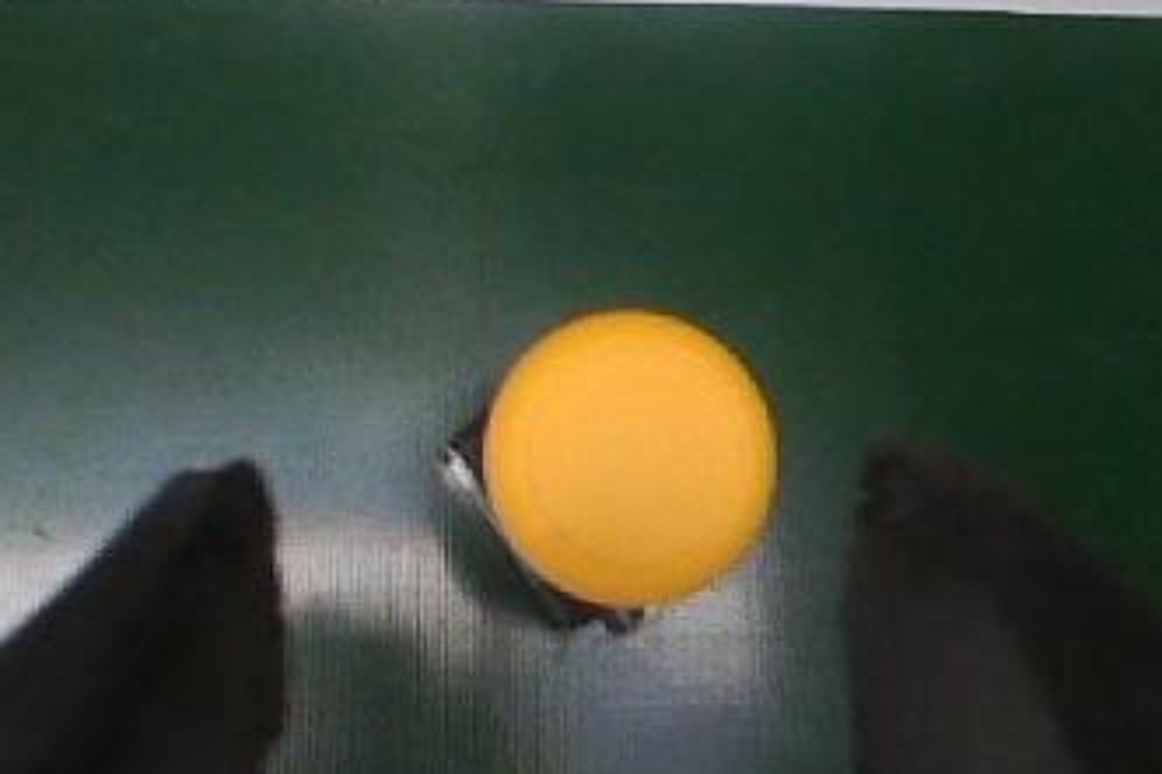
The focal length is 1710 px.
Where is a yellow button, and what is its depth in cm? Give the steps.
Location: (624, 439)
Edges: (630, 313), (630, 607)
Apparent size = 607 - 313 = 294 px
Real size: about 3.3 cm
Distance from the camera = focal length * real size / apparent size = 1710 * 3.3 / 294 = 19.2 cm
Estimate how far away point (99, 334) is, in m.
0.288
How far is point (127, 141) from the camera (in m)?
0.296
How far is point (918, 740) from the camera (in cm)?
10.8
